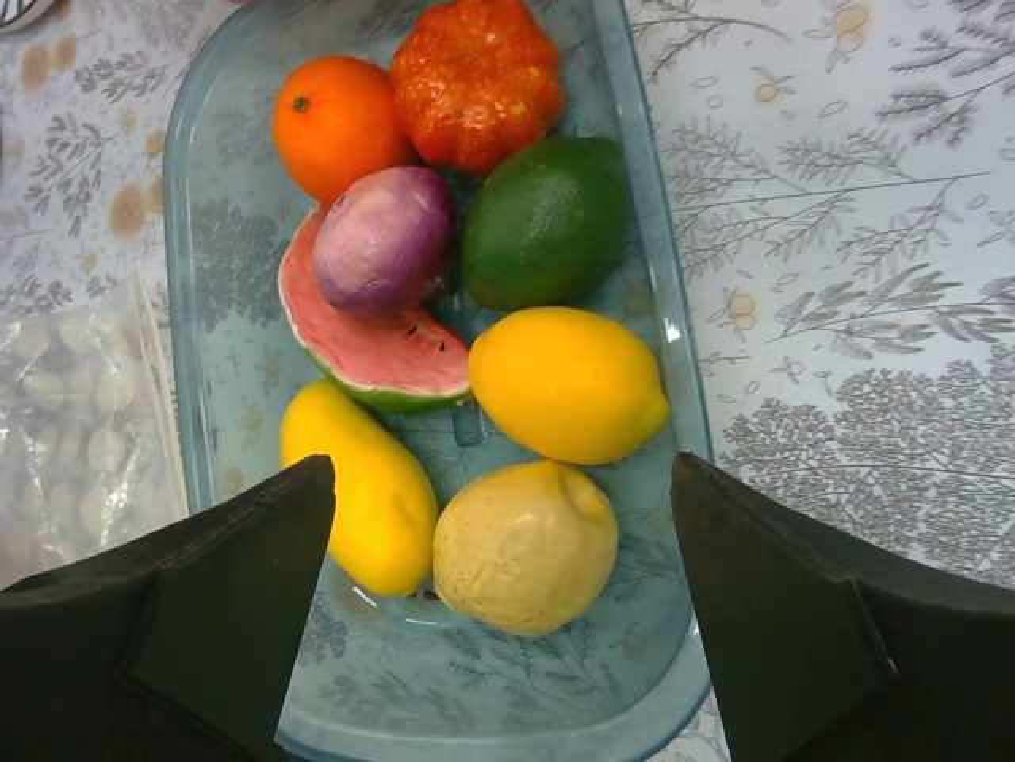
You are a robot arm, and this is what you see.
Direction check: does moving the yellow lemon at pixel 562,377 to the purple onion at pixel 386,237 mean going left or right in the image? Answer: left
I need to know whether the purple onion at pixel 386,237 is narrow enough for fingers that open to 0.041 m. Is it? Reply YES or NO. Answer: NO
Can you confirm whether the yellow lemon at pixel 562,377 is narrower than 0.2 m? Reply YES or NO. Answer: YES
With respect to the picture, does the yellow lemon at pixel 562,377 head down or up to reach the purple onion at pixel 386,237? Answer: up
